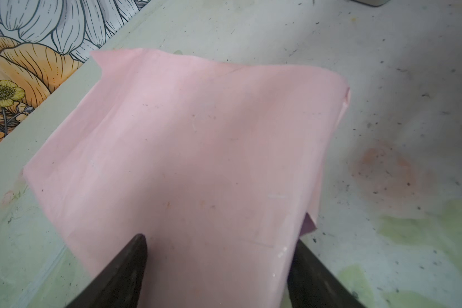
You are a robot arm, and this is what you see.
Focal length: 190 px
distance left right from fingers to the pale pink creased paper sheet @ [184, 155]?
Left 1.7 cm
Report the distance the pale pink creased paper sheet @ [184, 155] lies ahead of the fingertips along the gripper's heading.
About 3.1 cm
Which vertical way does the arm shift, in its camera's picture, to aim straight at the pale pink creased paper sheet @ [184, 155]?
Up
